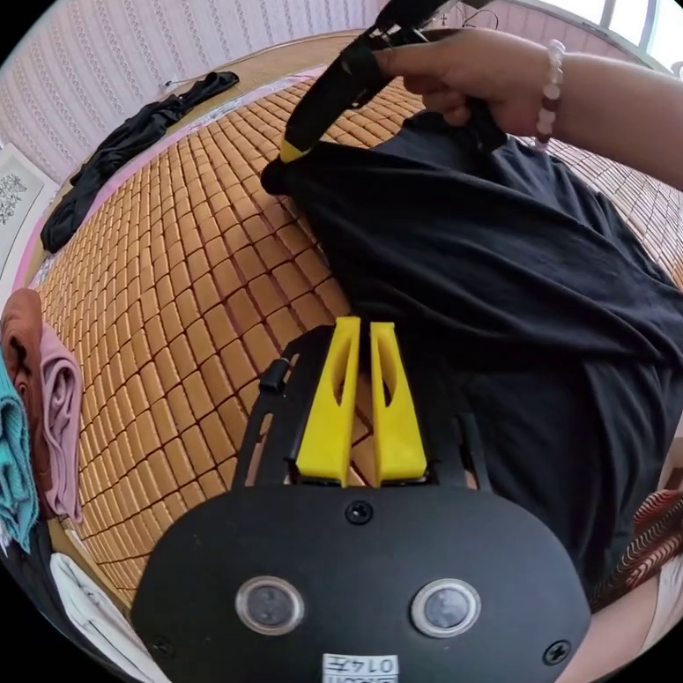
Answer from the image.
1. Tell me how far into the scene the surface at (203, 361) sits, measured from the camera.
A) 13.4cm B) 31.3cm C) 20.5cm
C
2. Seen from the camera, which is farther off, the surface at (330, 312) or the surface at (500, 388)?
A) the surface at (500, 388) B) the surface at (330, 312)
B
3. Tell me how far it is between the surface at (203, 361) and the surface at (210, 189).
A) 24.2cm B) 11.1cm
A
4. How far away does the surface at (520, 471) sit from the point where this was shot?
A) 6.6cm B) 14.0cm
B
